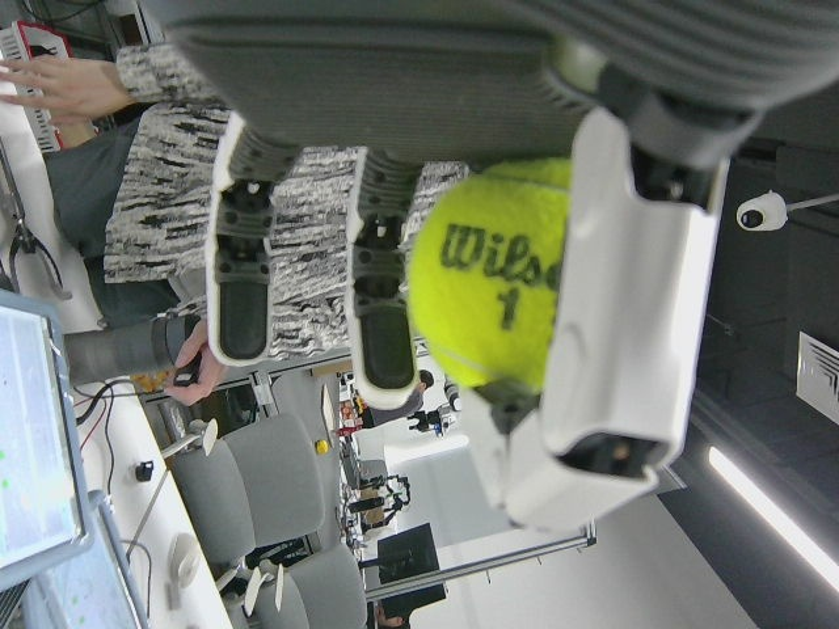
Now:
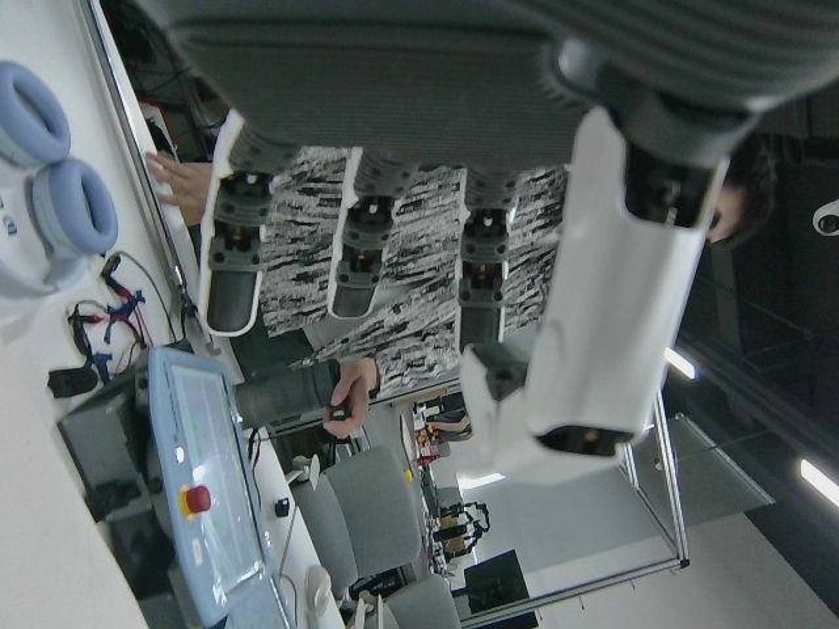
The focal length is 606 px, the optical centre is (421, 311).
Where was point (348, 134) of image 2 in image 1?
on the gripper
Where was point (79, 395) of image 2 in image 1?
out of view
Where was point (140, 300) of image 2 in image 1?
out of view
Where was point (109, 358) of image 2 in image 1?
out of view
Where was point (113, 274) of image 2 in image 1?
out of view
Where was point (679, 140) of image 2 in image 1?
on the gripper
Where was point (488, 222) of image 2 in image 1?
moved
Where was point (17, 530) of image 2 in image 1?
out of view
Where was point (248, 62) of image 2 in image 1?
on the gripper
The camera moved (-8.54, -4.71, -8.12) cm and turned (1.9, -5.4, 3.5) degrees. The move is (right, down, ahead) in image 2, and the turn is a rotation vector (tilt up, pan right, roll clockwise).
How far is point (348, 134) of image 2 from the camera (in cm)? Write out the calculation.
In image 1: it moves with the camera, so can't triangulate
Estimated depth ≈ 8.9 cm
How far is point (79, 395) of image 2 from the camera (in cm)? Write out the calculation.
In image 1: out of view, so can't triangulate
Estimated depth ≈ 65.1 cm
